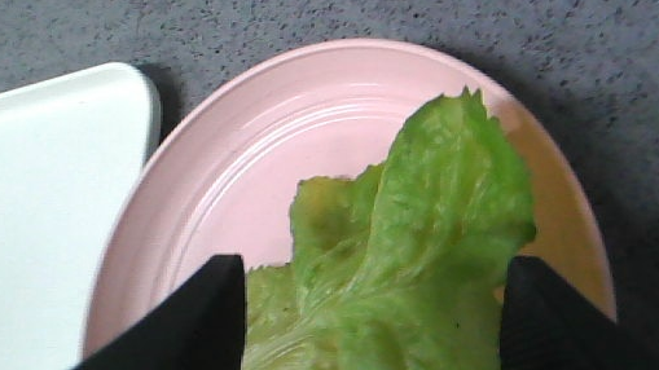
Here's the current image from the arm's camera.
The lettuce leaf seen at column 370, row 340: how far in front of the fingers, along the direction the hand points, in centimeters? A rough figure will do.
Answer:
Looks like 5 cm.
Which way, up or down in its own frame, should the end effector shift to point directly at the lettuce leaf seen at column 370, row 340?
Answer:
Move the gripper down.
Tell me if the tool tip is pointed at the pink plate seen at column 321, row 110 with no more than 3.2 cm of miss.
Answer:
Yes
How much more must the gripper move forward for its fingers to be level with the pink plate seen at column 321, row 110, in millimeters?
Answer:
The pink plate seen at column 321, row 110 is 137 mm ahead.
